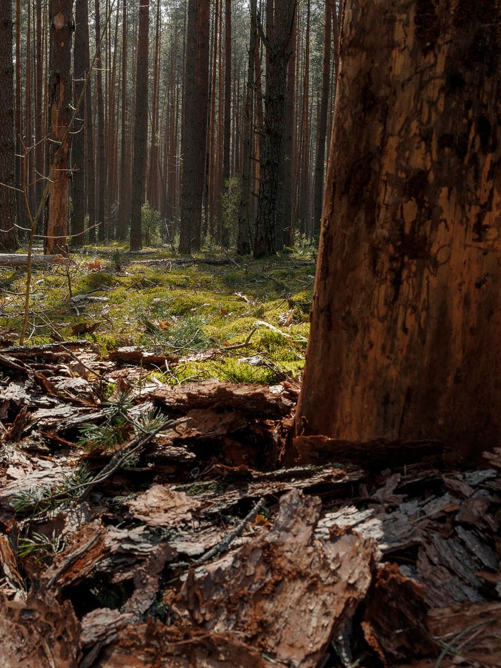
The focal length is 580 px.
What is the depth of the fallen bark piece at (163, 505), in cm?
199.8
